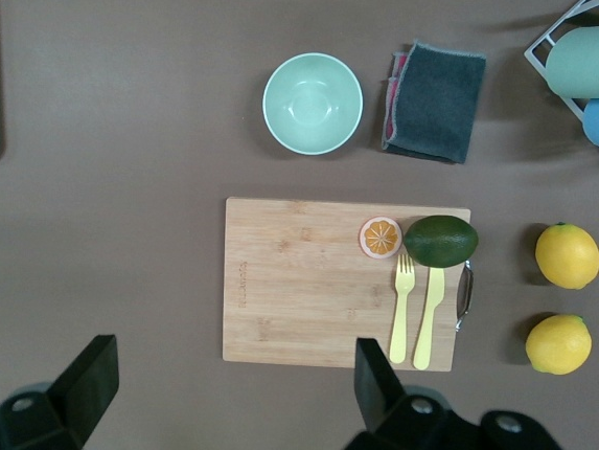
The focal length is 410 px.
The horizontal and vertical correction to target the blue bowl located at 312,99 is 7.2 centimeters to the right and 14.7 centimeters up.
In the pointing direction, the distance still to close between the jaws and the blue bowl located at 312,99 is 37.5 centimeters.
The straight-line distance between the gripper tips and the cutting board located at 304,292 is 40.9 centimeters.
